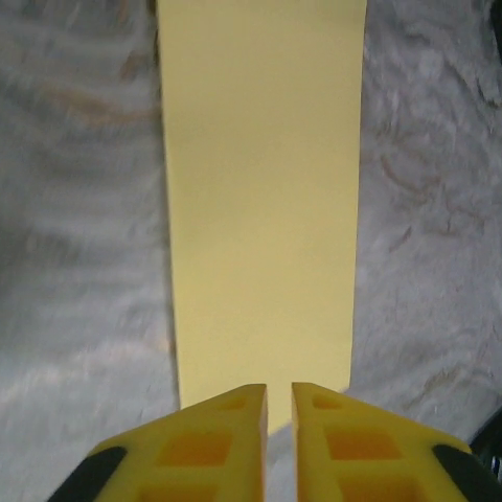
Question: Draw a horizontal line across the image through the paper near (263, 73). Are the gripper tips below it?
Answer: yes

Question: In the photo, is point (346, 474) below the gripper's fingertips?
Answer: yes

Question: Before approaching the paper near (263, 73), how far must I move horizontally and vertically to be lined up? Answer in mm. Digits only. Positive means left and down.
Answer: (5, -66)

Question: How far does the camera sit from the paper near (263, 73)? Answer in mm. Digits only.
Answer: 144

